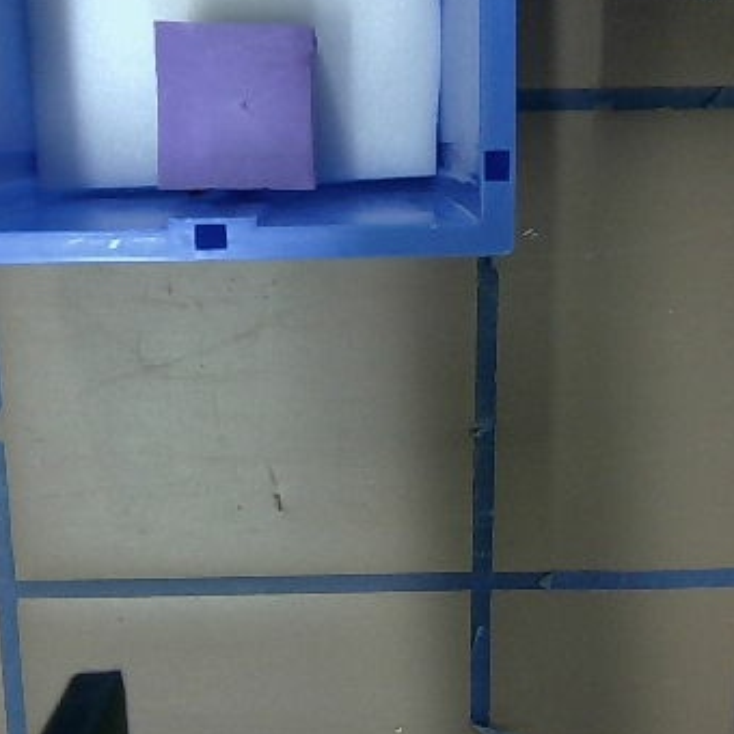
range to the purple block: 15.4 inches
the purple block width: 2.4 inches
